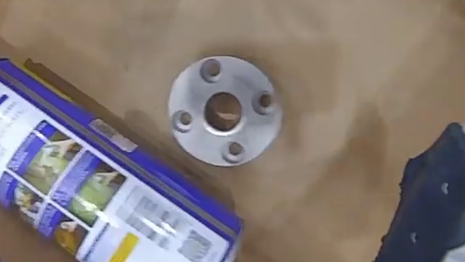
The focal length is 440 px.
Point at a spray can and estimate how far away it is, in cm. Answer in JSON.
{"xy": [83, 181], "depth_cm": 20.3}
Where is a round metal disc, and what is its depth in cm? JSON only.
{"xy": [225, 109], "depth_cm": 22.4}
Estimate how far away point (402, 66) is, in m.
0.212
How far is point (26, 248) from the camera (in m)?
0.219
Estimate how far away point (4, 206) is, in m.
0.220
